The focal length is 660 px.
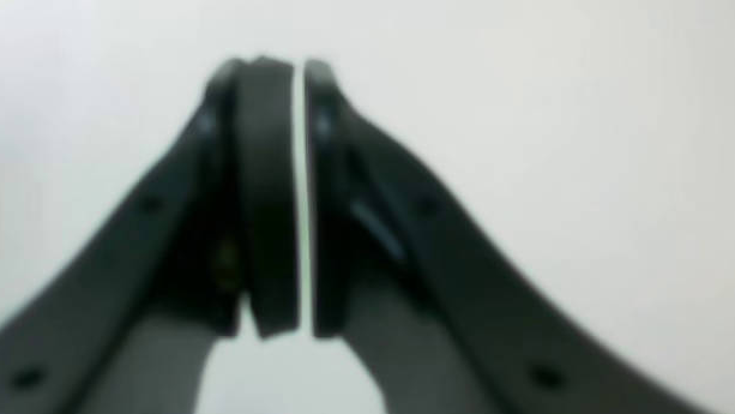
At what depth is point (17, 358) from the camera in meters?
0.058

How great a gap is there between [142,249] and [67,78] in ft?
0.468

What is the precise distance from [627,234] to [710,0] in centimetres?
10.1

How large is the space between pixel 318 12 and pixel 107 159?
0.085 meters

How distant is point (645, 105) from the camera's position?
0.249 meters

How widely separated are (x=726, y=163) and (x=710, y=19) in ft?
0.184

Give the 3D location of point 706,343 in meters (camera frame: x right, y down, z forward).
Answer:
(0.114, 0.046, 0.243)

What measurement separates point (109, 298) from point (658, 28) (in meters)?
0.245

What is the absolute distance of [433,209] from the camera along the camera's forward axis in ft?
0.277

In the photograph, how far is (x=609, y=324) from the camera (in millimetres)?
233

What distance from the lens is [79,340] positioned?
0.199 feet

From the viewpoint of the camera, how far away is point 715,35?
262mm

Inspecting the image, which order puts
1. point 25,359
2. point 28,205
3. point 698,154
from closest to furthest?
point 25,359 < point 28,205 < point 698,154

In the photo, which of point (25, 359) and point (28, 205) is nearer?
point (25, 359)

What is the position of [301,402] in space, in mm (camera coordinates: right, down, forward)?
(-21, 58, 201)

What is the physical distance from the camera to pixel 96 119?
19.3 cm

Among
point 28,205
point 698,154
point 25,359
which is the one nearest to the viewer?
point 25,359

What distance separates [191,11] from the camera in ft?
0.676

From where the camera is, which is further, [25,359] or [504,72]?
[504,72]

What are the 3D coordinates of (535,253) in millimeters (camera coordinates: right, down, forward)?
(55, 15, 229)

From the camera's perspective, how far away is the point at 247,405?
196 millimetres

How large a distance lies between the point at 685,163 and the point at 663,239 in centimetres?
3.0

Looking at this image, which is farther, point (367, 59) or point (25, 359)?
point (367, 59)
